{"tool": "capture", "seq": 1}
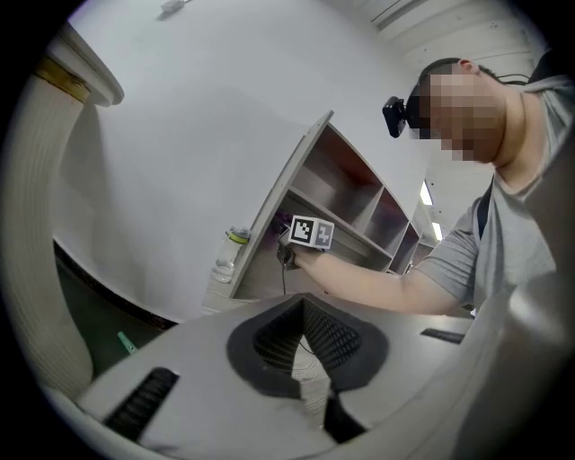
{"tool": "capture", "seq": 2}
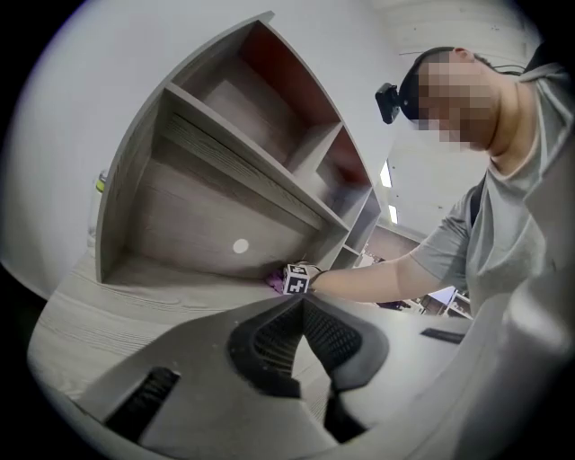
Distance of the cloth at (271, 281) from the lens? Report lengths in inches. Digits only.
19.6
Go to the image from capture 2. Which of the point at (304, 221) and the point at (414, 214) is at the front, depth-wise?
point at (304, 221)
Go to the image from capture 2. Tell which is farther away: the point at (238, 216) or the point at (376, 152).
point at (376, 152)
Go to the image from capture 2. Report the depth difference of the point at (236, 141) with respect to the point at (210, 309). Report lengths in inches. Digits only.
-1.9
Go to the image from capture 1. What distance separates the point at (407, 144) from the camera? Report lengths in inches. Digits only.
24.8
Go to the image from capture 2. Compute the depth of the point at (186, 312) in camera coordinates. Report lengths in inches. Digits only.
7.8
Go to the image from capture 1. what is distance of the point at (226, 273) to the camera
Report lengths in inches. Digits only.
15.3
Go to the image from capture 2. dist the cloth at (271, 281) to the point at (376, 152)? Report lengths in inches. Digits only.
36.0
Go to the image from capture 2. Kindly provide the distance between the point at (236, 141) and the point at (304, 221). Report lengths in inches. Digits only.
14.5
